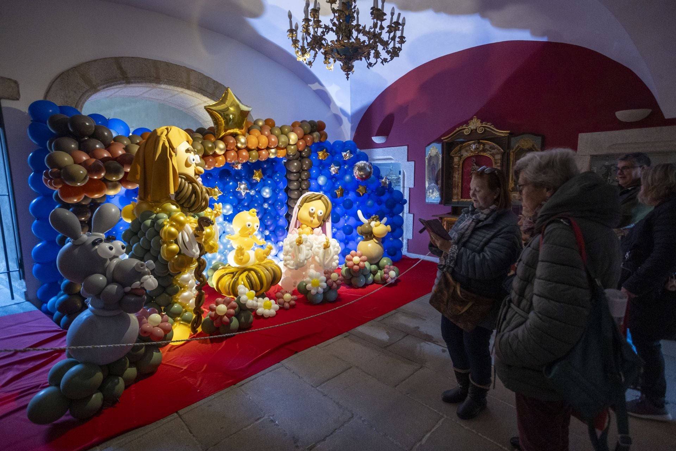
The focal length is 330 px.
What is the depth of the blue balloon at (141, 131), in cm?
397.5
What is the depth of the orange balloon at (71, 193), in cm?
310.9
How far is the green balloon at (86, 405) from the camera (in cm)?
221.9
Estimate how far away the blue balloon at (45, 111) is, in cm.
329.9
